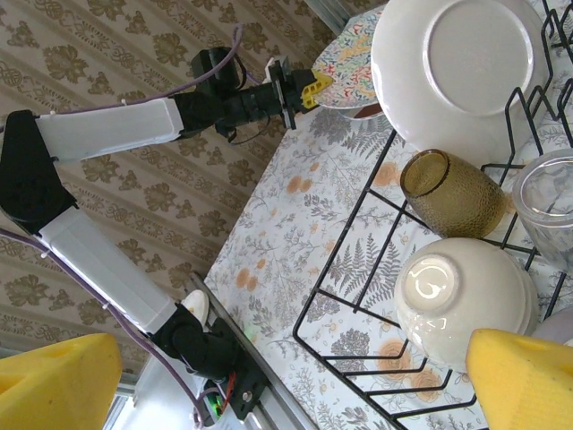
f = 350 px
How far is the point at (451,344) from me, looking through this camera? A rough figure will do. -> 254 millimeters
How much distance separates the camera from the point at (414,168)? A rough figure will do. -> 323 millimeters
At what distance from the camera does the point at (462,283) appear? A rough figure will do. -> 259 millimeters
Kindly provide the distance between the point at (414,168) and the point at (323,150). A rough figure will do. -> 343 millimeters
Depth to the point at (360,109), please. A rough figure will do. -> 596 millimeters
What depth does the camera see the point at (323,150) at? A rough figure will do. -> 653 millimeters
Which one's further back, the point at (99,174) or the point at (434,75)? -> the point at (99,174)
The point at (462,283) and the point at (451,344): distance? A rough figure will do. -> 45 millimeters
